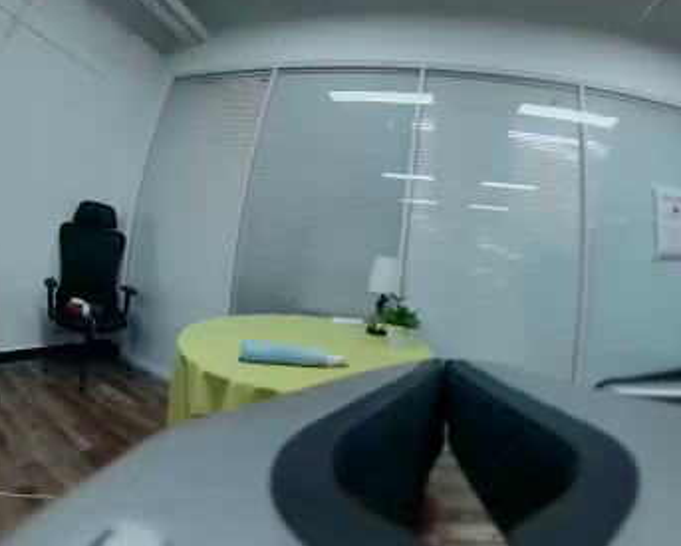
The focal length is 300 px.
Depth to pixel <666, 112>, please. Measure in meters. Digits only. 1.053
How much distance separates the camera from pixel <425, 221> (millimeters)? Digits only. 1633
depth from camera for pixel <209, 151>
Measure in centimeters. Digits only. 210.2
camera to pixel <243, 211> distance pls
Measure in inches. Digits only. 78.4
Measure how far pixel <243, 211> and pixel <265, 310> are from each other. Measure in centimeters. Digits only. 64.7
